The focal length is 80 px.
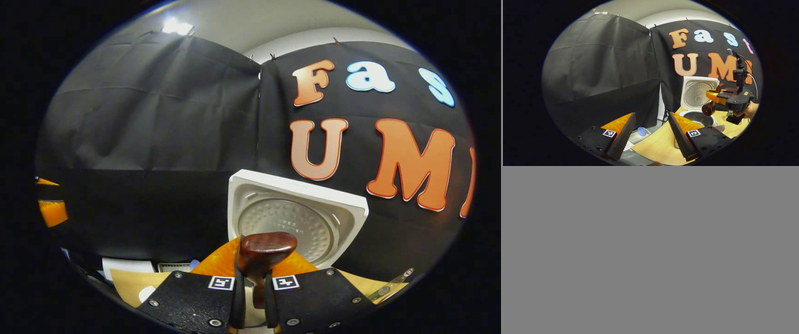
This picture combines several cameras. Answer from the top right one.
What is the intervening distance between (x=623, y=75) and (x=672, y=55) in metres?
0.724

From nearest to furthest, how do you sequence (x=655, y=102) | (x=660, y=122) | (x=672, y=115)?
(x=672, y=115) → (x=655, y=102) → (x=660, y=122)

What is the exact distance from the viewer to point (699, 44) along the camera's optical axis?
0.601 meters

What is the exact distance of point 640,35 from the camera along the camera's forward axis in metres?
0.819

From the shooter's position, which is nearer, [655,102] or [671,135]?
[671,135]

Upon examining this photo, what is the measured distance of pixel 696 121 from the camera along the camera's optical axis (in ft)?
1.374

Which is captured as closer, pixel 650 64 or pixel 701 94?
pixel 701 94

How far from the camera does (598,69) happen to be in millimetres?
411

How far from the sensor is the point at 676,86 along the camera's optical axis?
1.000m

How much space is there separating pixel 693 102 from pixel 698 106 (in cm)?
5.8

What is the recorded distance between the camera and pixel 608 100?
0.479 metres

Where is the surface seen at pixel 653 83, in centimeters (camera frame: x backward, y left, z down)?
(-97.5, -2.5, -0.5)

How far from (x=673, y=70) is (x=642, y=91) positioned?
55.1 cm

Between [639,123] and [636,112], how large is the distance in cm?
35.6

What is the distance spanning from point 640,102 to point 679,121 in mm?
764

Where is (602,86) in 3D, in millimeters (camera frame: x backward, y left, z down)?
(-438, 341, 21)

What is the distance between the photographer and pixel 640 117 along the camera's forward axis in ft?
3.016

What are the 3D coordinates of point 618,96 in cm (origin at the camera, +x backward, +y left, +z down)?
(-56.1, 26.6, 11.8)

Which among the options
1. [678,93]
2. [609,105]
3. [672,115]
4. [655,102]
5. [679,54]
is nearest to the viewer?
[672,115]

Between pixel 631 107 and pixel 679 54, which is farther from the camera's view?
pixel 679 54

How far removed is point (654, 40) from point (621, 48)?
717mm

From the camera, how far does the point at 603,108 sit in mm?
453

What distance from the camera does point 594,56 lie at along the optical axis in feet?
1.222
